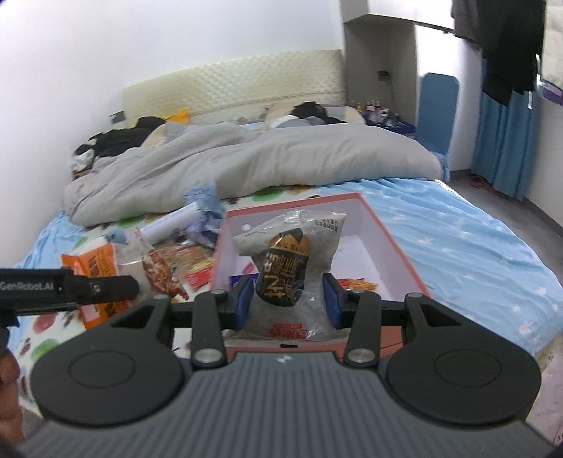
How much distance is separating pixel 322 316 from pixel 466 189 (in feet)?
7.465

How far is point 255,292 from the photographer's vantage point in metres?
0.125

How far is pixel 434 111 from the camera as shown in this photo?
143.9 centimetres

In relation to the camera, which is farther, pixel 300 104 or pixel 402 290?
pixel 300 104

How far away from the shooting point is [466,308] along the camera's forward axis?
380 mm

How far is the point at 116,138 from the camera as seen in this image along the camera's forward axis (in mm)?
1400

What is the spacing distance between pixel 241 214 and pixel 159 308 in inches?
19.77

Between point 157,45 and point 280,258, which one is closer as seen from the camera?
point 280,258

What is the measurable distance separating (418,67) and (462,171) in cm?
105.5

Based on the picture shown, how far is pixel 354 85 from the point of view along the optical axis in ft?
6.138

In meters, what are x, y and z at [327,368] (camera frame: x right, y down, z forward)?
(0.009, 0.034, 0.052)

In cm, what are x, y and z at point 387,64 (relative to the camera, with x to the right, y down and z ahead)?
(82.7, -126.2, 176.0)

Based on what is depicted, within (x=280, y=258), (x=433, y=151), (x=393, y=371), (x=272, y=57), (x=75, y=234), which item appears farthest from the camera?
(x=272, y=57)

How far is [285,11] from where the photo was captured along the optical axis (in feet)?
5.147

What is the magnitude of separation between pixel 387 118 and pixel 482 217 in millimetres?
1474

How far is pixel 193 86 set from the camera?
1724 millimetres

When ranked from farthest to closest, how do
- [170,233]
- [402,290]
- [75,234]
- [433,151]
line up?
[433,151] → [75,234] → [170,233] → [402,290]

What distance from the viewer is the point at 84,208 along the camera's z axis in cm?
80.7

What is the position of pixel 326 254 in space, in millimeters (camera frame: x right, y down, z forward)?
(22, 20, 141)

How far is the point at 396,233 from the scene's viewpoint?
0.609m

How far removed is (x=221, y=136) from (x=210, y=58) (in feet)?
3.887

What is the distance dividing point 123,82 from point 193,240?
6.290 ft

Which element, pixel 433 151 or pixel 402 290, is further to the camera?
pixel 433 151
